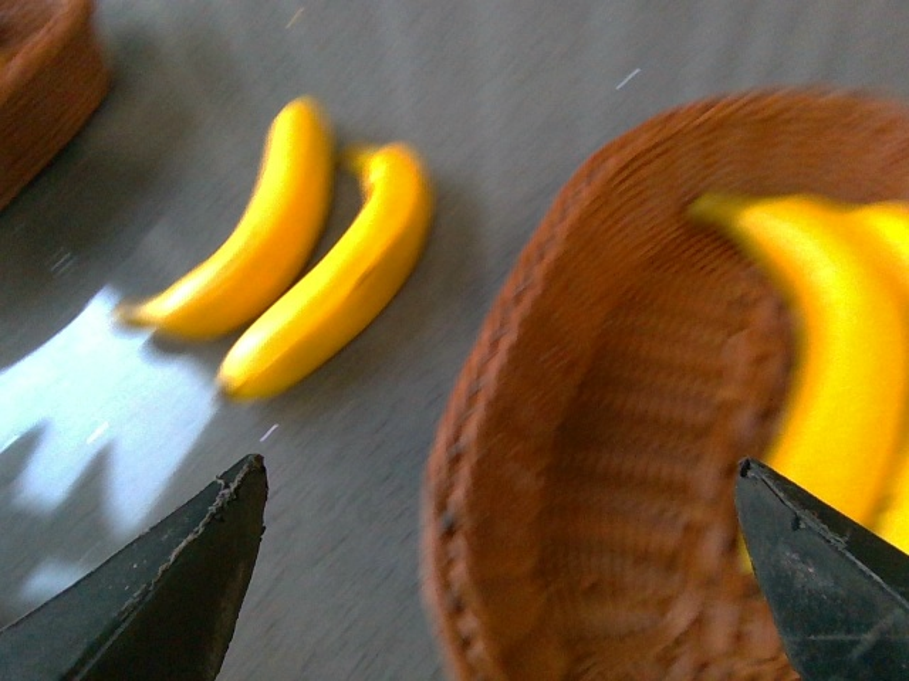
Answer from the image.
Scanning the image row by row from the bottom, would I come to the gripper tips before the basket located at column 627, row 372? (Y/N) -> Y
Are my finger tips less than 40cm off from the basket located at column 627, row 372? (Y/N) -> Y
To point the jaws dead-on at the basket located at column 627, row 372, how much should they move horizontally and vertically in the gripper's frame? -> right 7.1cm, down 7.1cm
